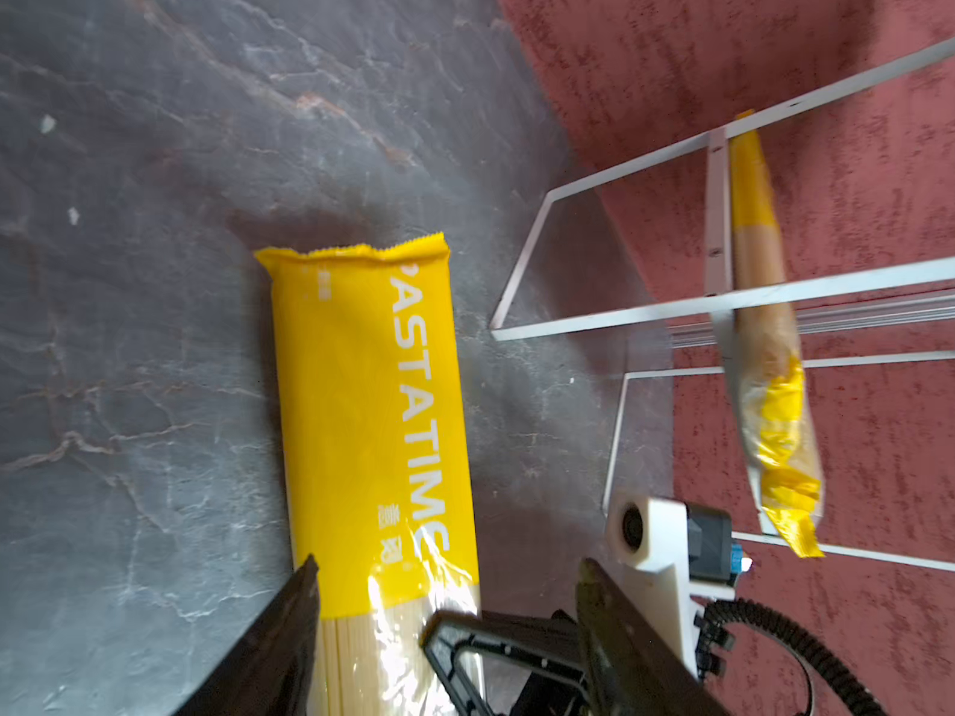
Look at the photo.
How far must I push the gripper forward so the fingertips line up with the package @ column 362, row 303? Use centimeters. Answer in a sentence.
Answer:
The forward distance from the fingertips along the gripper's axis to the package @ column 362, row 303 is 10.5 centimeters.
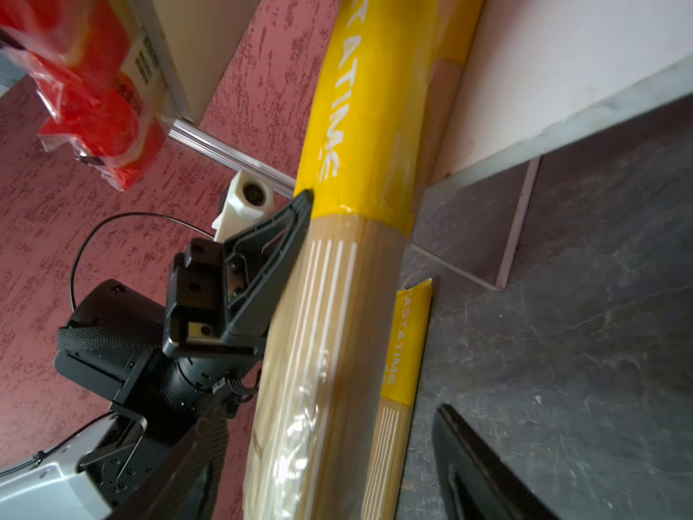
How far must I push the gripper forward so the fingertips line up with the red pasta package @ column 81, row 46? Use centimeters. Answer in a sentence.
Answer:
The forward distance from the fingertips along the gripper's axis to the red pasta package @ column 81, row 46 is 6.8 centimeters.
